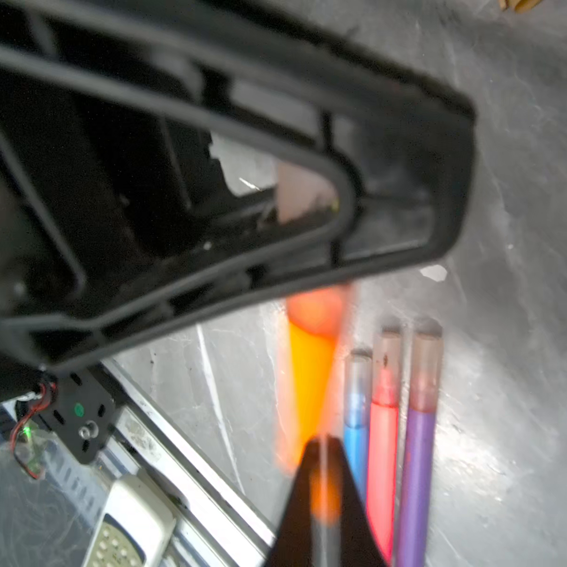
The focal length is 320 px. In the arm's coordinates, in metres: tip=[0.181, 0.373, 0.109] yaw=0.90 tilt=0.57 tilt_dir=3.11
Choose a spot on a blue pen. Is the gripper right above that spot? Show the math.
Blue pen: pixel (356, 426)
Going straight down, the gripper lands at: (374, 368)
Error right in the picture ≈ -0.010 m
Error up in the picture ≈ -0.032 m
Picture right, in the arm's axes = (cos(yaw), sin(yaw)) = (cos(0.90), sin(0.90)) = (0.622, 0.783)
Picture up, in the arm's axes = (-sin(yaw), cos(yaw)) = (-0.783, 0.622)
Move = error right × picture right + error up × picture up = -0.010 × (0.622, 0.783) + (-0.032) × (-0.783, 0.622) = (0.019, -0.028) m
Target = tip + move = (0.181, 0.373) + (0.019, -0.028) = (0.200, 0.345) m
Length of the move = √(0.019² + (-0.028)²) = 0.034 m
Lined up (within 0.02 m)? 0.034 ≥ 0.02, so no
